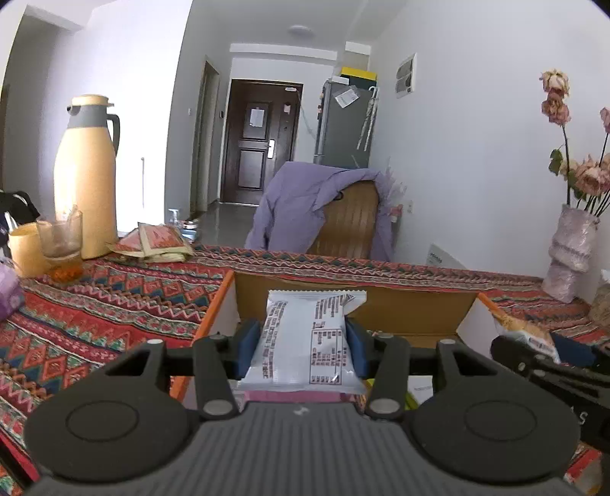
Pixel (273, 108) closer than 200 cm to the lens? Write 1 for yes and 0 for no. 0
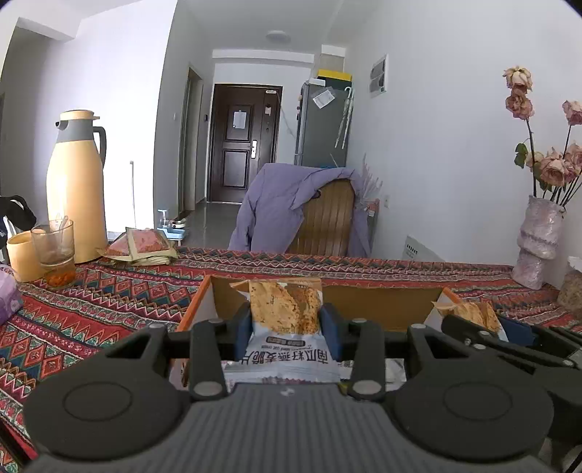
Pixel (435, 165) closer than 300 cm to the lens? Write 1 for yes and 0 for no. 1
